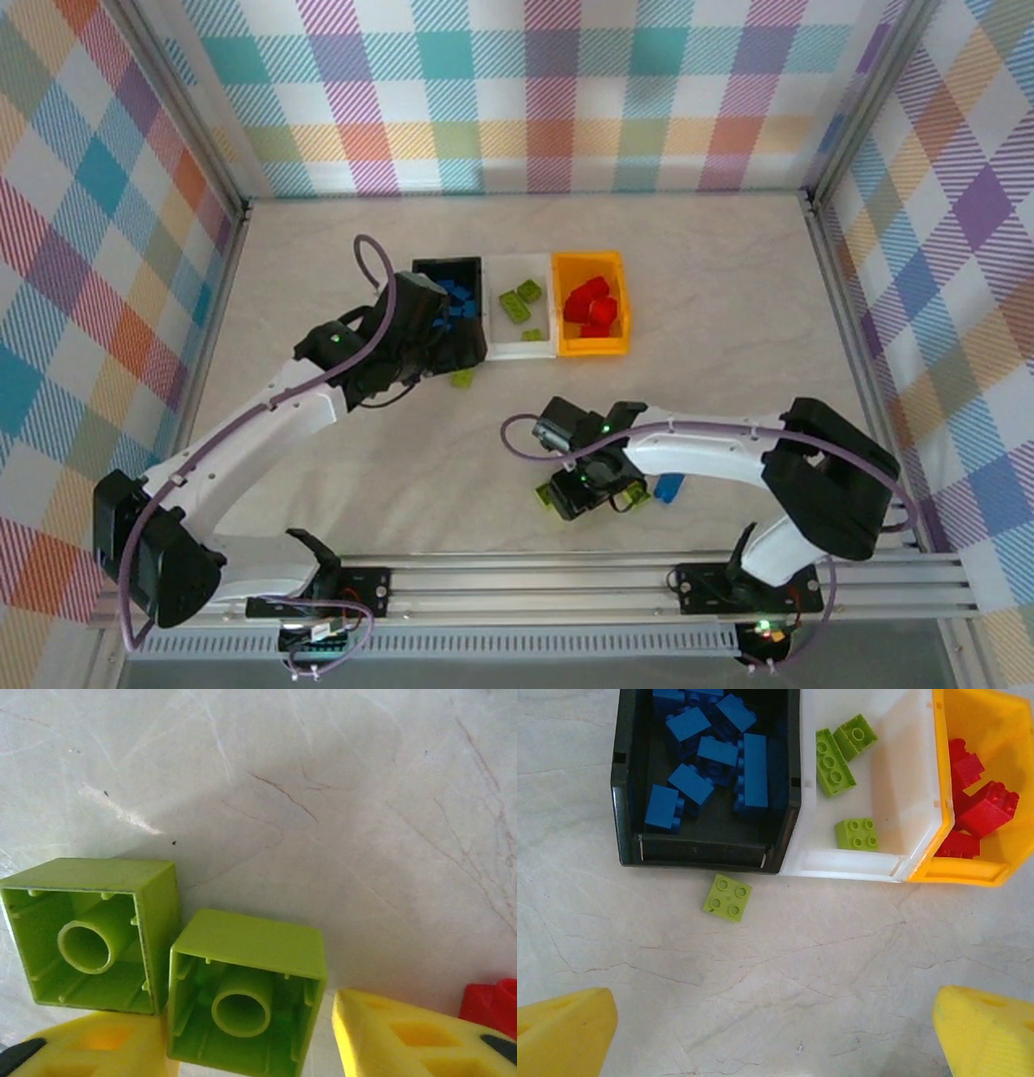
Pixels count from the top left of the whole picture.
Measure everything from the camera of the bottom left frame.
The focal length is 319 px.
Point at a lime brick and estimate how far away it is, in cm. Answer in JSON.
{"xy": [242, 939], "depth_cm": 7.0}
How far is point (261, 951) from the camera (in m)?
0.066
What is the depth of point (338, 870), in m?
0.077
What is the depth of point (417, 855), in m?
0.073
